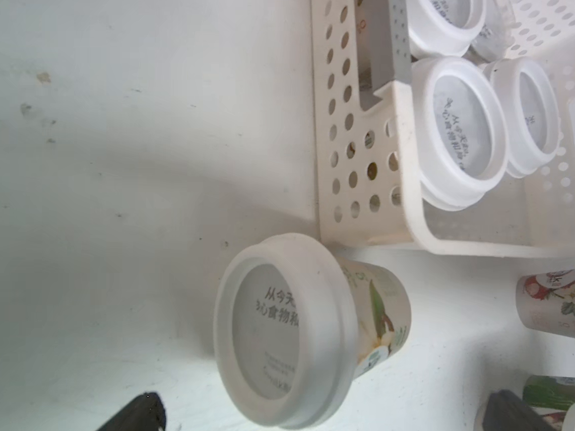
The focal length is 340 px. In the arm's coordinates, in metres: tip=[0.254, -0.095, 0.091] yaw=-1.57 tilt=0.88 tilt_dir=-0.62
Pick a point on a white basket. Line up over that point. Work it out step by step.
White basket: at (555, 215)
Spot straight below the gripper: (297, 393)
Gap right in the picture ≈ 0.316 m
Gap up in the picture ≈ 0.099 m
Picture right, in the arm's axes = (cos(yaw), sin(yaw)) = (cos(-1.57), sin(-1.57)) = (0.001, -1.000)
Picture up, in the arm's axes = (-sin(yaw), cos(yaw)) = (1.000, 0.001)
Move = gap right × picture right + gap up × picture up = 0.316 × (0.001, -1.000) + 0.099 × (1.000, 0.001) = (0.099, -0.316) m
Target = tip + move = (0.254, -0.095) + (0.099, -0.316) = (0.353, -0.411) m
Length of the move = √(0.099² + (-0.316)²) = 0.331 m
Already lined up (within 0.02 m)? 0.331 ≥ 0.02, so no
